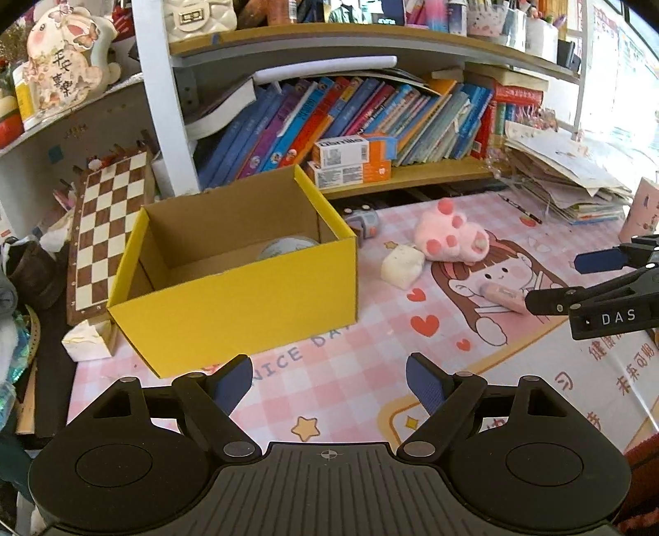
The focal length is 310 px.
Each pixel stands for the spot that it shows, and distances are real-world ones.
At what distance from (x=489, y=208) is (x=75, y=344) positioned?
2.410ft

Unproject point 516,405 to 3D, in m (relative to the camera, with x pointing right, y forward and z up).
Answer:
(0.052, 0.070, -0.034)

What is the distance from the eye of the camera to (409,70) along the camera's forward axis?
1.999 ft

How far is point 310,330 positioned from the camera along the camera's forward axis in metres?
0.331

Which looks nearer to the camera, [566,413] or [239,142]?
[566,413]

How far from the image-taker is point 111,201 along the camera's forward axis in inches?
14.99

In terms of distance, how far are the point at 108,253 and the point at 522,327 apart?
56.4 cm

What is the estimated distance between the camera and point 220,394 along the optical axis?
103mm

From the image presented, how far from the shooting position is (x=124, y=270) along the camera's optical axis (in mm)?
270

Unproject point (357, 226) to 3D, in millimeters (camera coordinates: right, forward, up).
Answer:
(39, 444, 85)

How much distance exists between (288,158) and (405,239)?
0.834ft

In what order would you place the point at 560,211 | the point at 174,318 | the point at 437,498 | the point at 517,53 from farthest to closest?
1. the point at 560,211
2. the point at 517,53
3. the point at 174,318
4. the point at 437,498

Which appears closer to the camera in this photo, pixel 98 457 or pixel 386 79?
pixel 98 457

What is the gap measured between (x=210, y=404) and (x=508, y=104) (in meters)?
0.905

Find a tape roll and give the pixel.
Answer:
(288, 248)

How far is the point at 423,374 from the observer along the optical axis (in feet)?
0.374

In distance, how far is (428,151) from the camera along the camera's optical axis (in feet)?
1.940

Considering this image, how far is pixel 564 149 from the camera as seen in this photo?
529 millimetres

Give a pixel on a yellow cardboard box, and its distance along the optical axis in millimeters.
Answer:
(247,297), 272 millimeters

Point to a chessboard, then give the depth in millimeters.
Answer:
(107, 223), 368 millimeters
